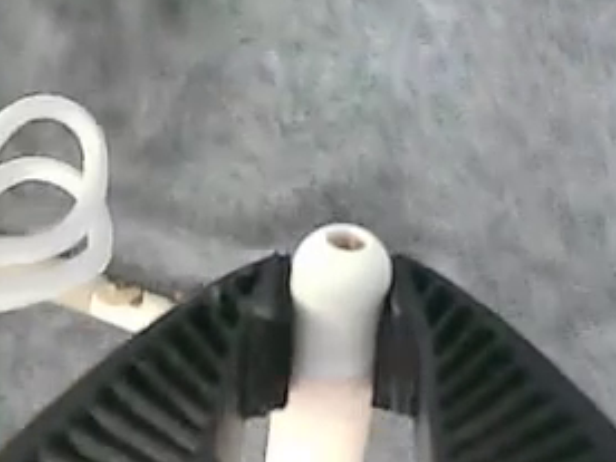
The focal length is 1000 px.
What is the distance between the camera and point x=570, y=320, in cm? Around 26 centimetres
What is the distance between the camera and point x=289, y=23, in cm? Around 24 centimetres
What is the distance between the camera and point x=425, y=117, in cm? Around 24 centimetres
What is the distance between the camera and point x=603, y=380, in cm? Around 26 centimetres
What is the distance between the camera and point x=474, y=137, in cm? Around 24 centimetres
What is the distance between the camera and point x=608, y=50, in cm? Around 23 centimetres
